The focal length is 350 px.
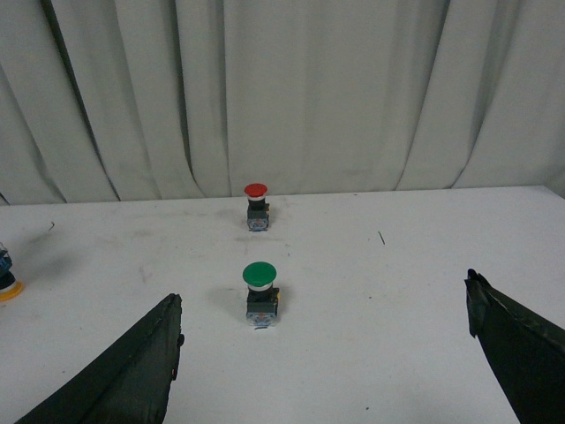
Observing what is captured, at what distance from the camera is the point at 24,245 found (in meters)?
0.59

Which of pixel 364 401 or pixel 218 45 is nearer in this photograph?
pixel 364 401

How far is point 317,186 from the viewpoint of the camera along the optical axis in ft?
2.31

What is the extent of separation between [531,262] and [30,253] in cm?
78.4

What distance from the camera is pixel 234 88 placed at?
0.57m

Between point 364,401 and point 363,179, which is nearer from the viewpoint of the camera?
point 364,401

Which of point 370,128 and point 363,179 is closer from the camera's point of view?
point 370,128

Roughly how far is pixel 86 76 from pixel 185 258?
1.090ft

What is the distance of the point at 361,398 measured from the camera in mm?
344

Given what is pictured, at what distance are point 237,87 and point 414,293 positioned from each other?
1.352 ft

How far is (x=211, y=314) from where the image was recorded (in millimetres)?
445

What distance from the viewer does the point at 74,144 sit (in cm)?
62.8

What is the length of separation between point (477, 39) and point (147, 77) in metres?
0.52

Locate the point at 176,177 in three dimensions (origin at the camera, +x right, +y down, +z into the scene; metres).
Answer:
(-0.206, -0.074, 0.677)

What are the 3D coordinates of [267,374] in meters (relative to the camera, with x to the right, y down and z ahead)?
(-0.016, 0.167, 0.369)

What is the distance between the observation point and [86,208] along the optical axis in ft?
2.27

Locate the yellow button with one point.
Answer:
(7,283)

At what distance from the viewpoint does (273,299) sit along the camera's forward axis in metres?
0.41
